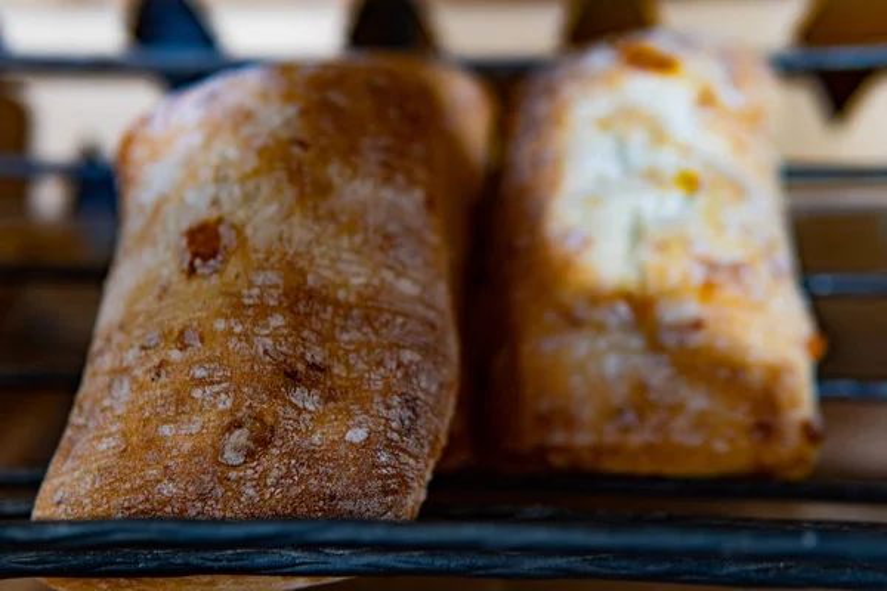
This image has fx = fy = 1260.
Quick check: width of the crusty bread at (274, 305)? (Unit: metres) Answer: 0.095 m
